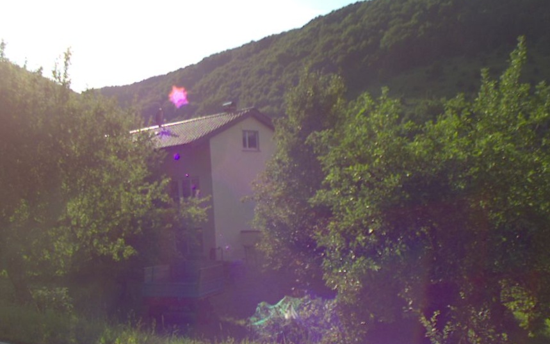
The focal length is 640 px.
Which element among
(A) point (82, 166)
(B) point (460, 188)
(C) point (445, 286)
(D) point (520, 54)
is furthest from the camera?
(A) point (82, 166)

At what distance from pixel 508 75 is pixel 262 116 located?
26507 millimetres

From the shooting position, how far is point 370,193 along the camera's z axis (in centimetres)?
868

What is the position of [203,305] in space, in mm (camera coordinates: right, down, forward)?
(-2051, 3698, 17988)

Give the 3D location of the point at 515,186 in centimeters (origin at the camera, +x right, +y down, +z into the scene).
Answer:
(268, 17, 752)

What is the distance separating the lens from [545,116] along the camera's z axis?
9.68 m

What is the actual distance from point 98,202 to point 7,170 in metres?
2.63

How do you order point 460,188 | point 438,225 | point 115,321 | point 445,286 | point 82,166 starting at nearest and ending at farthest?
point 445,286 < point 460,188 < point 438,225 < point 82,166 < point 115,321

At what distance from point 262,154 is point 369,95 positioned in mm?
29127

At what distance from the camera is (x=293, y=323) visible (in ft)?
48.8

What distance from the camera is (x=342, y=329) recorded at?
14.8 metres

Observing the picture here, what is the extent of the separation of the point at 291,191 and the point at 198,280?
13.5 ft

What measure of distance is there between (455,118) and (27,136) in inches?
335

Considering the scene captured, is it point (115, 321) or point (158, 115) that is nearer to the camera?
point (115, 321)

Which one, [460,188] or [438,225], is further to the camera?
[438,225]

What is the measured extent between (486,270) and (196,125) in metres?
30.9

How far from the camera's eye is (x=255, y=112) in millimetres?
35862

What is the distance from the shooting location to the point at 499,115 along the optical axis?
9749 mm

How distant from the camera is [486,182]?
24.9 feet

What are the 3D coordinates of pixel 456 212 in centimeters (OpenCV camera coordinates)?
(201, 45, 743)

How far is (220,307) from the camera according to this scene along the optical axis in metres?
22.3

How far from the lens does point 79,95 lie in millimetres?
15993

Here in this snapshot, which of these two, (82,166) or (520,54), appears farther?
(82,166)
